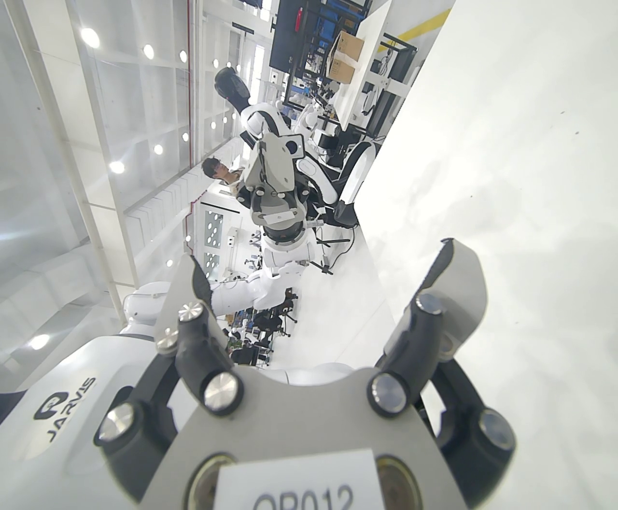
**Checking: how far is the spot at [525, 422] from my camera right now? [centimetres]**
16

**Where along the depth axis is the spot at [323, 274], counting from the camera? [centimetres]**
308

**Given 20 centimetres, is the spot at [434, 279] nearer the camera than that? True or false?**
true

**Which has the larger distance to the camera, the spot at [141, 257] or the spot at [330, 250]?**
spot at [141, 257]

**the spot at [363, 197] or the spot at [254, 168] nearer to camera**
spot at [254, 168]

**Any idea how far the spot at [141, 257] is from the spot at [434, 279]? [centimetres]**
549

